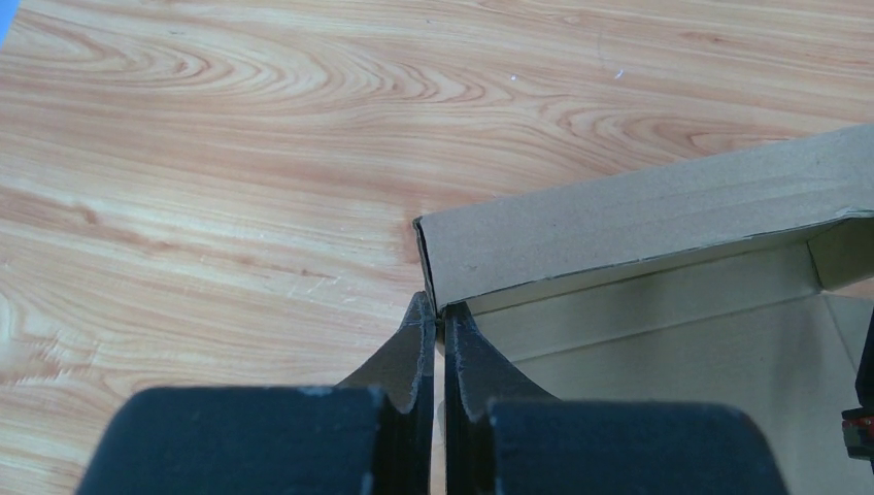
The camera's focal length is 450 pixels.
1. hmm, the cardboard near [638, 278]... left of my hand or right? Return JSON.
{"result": "right"}
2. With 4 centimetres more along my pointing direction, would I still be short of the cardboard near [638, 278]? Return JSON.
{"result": true}
